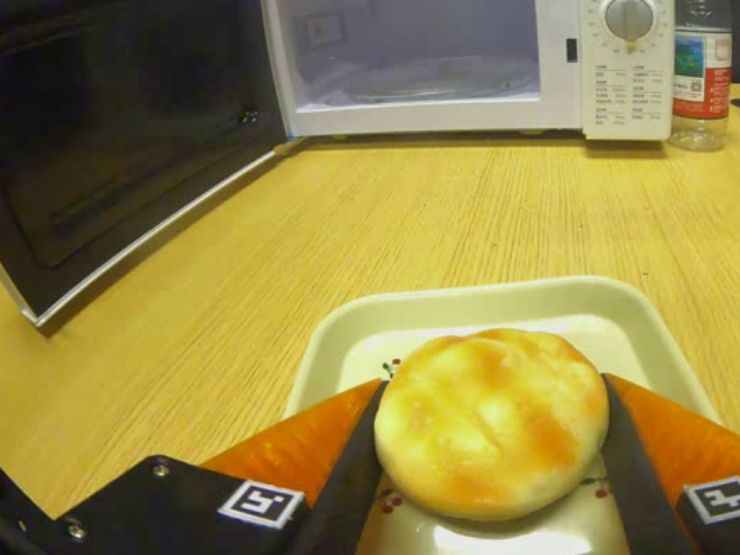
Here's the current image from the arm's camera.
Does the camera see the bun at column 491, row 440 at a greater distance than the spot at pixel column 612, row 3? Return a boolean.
False

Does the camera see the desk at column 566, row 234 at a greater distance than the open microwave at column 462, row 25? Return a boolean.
False

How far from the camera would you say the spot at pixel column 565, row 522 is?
11.8 cm.

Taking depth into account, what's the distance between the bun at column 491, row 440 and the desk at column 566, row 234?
19.7 cm.

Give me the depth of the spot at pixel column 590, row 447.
10.5 cm.

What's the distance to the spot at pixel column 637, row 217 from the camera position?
25.4 cm.

